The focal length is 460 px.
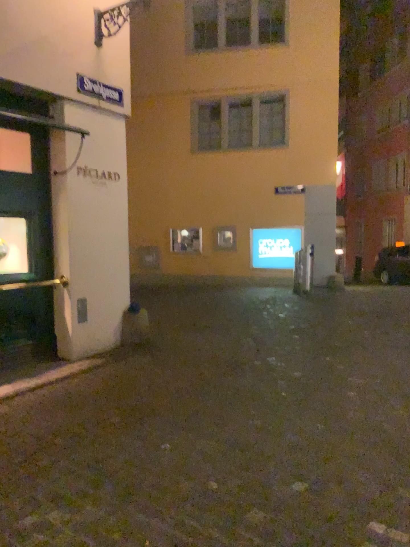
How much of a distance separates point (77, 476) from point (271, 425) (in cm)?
145

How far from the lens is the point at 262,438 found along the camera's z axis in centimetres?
326

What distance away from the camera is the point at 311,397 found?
401 cm

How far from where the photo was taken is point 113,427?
352 centimetres

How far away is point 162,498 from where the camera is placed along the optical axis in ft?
8.37

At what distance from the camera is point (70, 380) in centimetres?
459

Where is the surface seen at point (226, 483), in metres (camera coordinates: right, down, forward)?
(0.13, 1.27, 2.68)

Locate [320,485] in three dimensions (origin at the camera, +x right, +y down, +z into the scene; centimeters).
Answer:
(67, 125, 263)

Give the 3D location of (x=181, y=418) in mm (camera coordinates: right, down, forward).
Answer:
(-181, 1210, 3648)

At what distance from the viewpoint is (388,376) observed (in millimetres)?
4488

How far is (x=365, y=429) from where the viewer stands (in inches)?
131

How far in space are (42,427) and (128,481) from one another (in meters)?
1.12

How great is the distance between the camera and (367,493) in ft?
8.32

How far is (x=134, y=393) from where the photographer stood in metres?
4.26
